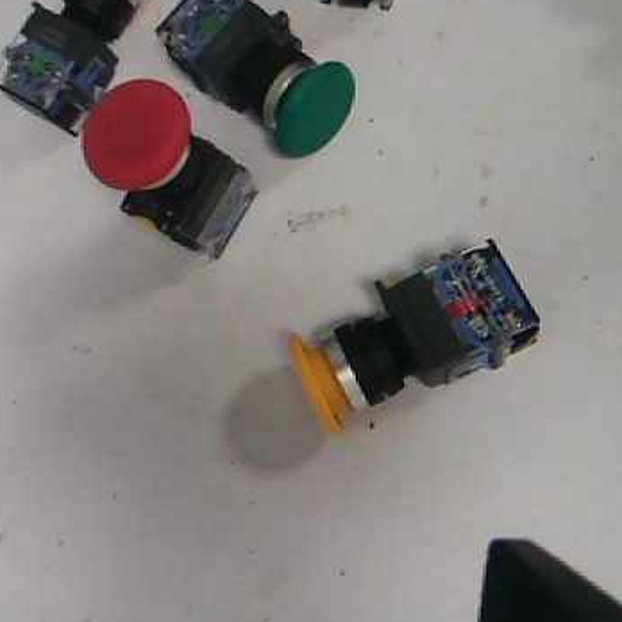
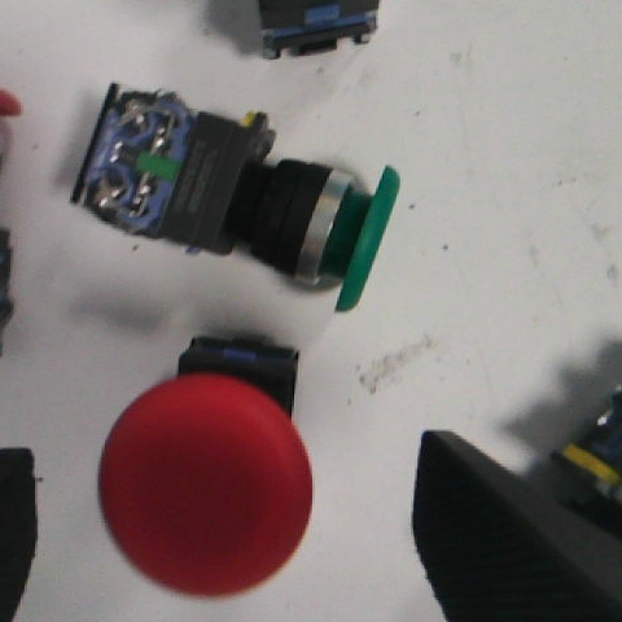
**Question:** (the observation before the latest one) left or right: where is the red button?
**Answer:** Left.

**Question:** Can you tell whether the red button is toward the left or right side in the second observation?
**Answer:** Left.

